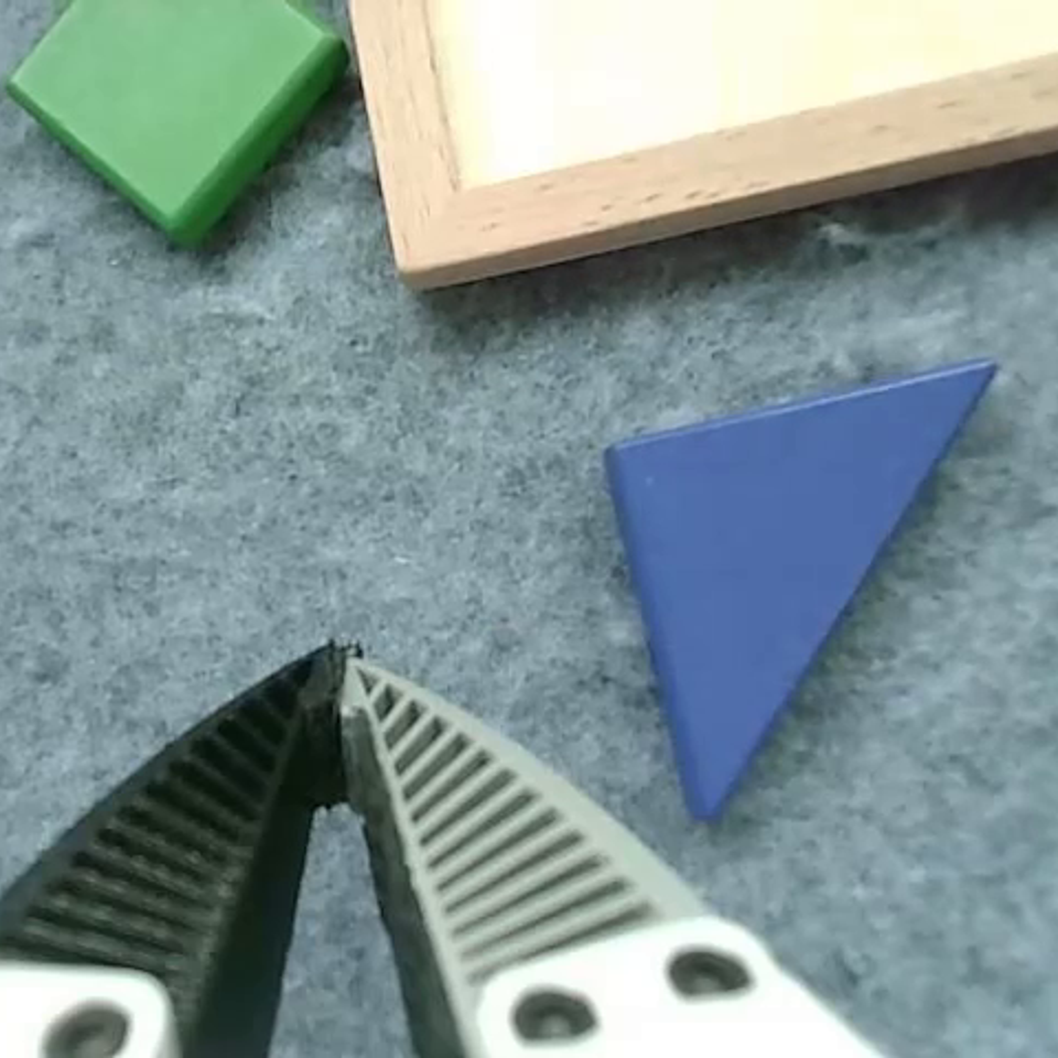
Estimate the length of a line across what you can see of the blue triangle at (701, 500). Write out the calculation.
Real size ≈ 3.2 cm
Opposite edges: (616, 447), (851, 594)
Size in the image = √((851 - 616)² + (594 - 447)²) = 277 px
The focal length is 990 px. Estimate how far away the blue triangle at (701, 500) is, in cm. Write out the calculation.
Depth = focal length · real size / size in the image = 990 · 3.2 / 277 = 11.4 cm
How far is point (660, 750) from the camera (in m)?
0.127
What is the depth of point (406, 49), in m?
0.131
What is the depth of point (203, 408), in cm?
14.1
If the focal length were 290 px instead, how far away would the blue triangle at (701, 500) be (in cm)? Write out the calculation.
Depth = focal length · real size / size in the image = 290 · 3.2 / 277 = 3.4 cm
